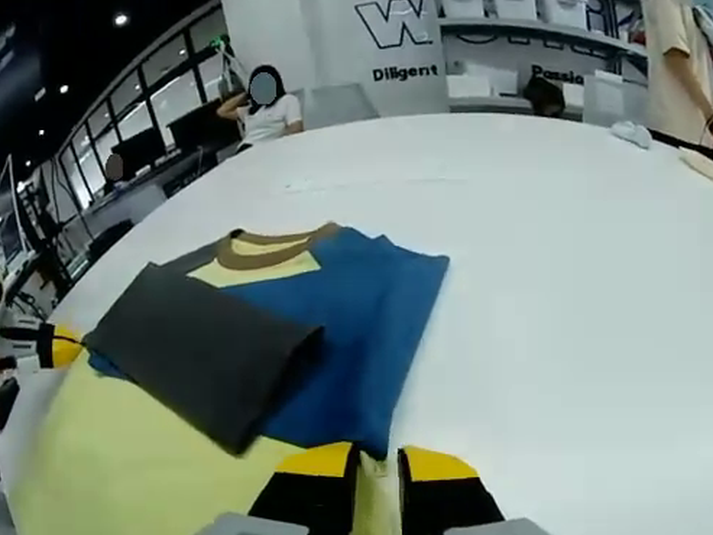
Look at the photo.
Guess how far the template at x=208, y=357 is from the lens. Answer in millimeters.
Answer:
180
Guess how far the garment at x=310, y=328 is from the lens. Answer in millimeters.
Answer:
177
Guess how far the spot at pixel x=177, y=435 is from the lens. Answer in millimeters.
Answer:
137
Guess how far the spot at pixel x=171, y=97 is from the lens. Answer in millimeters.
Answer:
2992
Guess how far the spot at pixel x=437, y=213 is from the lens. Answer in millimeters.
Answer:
283
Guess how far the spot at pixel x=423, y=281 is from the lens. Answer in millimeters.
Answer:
194
